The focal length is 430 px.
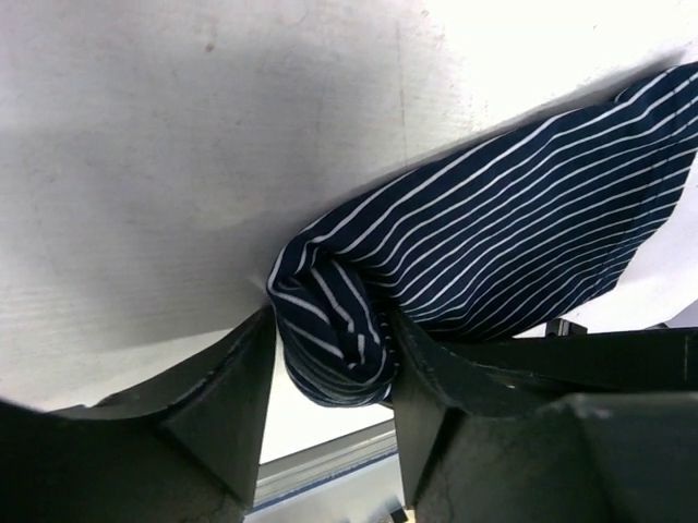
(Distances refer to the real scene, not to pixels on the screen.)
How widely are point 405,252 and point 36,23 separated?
0.11m

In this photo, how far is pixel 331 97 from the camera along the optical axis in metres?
0.10

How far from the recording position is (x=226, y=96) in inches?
3.44

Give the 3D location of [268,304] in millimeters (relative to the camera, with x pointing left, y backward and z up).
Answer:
(27, -147, -13)

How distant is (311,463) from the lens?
322 mm

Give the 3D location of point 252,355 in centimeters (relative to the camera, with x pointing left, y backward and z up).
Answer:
(2.5, -11.4, -2.4)

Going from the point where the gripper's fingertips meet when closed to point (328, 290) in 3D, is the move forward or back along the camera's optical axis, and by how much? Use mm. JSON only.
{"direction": "back", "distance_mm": 23}

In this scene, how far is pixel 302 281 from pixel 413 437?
0.183ft

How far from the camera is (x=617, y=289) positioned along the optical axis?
343 millimetres

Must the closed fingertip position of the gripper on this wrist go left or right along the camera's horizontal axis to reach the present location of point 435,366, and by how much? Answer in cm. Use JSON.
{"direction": "right", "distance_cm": 2.4}

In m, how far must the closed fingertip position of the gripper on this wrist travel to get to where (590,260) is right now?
0.13

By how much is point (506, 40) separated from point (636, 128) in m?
0.07

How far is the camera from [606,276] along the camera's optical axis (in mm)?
212

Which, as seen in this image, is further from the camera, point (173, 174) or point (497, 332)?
point (497, 332)

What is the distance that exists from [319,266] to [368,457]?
309mm

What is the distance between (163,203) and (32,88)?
0.03m

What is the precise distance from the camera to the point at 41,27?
2.61 inches

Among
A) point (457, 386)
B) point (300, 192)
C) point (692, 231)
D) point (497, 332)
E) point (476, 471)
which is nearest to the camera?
point (476, 471)

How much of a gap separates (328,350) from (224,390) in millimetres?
41

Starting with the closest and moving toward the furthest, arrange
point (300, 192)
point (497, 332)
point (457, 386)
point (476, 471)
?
point (476, 471) → point (457, 386) → point (300, 192) → point (497, 332)

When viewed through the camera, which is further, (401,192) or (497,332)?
(497,332)

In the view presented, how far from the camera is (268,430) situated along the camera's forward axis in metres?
0.23

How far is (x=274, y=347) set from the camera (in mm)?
146

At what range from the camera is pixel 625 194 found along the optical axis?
6.75 inches

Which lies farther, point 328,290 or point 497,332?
point 497,332

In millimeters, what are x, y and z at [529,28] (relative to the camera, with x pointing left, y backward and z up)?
(-47, -109, 61)

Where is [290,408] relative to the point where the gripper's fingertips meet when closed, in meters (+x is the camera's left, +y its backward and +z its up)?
(0.024, -0.072, -0.056)
